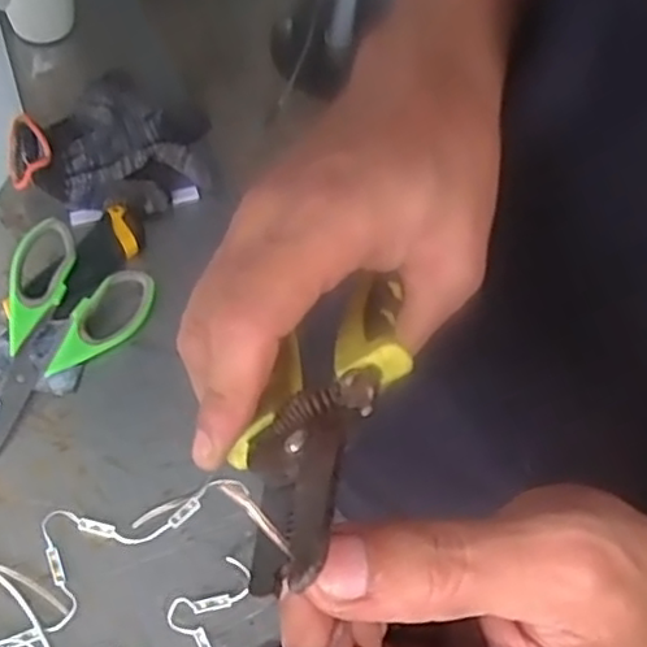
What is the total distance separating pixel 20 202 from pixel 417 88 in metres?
0.478

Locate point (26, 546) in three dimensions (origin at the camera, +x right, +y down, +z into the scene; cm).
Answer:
(-20.9, 15.6, 51.5)

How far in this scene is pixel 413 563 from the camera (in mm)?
167

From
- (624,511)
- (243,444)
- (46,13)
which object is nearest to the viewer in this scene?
(624,511)

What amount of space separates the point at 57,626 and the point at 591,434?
0.383 m

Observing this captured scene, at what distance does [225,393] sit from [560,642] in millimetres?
106

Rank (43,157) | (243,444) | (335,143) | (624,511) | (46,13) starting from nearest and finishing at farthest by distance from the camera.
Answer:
(624,511), (243,444), (335,143), (43,157), (46,13)

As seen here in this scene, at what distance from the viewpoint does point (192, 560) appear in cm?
52.9

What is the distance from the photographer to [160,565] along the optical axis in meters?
0.524

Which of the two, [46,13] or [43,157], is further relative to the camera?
[46,13]

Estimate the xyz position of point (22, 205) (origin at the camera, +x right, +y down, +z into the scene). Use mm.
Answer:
(-254, -99, 649)

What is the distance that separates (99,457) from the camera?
55.7 centimetres

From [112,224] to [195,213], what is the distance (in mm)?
76

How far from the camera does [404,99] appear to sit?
0.863 feet

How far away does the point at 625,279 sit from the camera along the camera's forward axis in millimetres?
249

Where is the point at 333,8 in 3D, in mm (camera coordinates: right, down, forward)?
(8, -589, 1596)

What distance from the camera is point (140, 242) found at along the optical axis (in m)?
0.642

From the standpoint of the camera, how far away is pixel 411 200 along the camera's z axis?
246 mm

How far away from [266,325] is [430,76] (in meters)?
0.107

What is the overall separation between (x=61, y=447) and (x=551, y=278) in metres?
0.405

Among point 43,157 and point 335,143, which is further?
point 43,157

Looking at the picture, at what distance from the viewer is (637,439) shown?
258 millimetres
